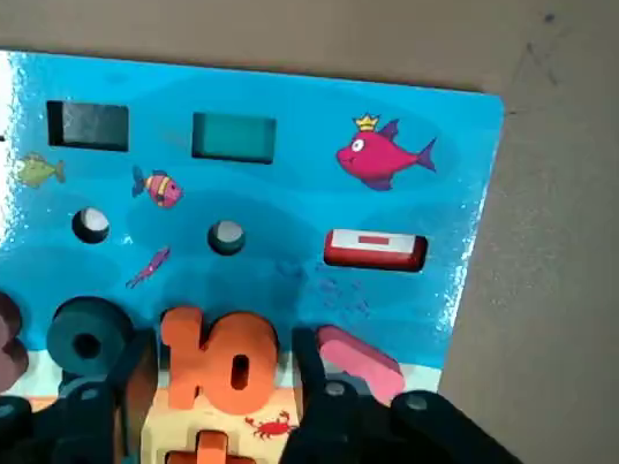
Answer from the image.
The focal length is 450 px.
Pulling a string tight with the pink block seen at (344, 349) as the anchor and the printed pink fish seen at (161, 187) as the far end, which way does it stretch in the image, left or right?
left

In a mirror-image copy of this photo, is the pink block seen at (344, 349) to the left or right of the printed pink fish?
left

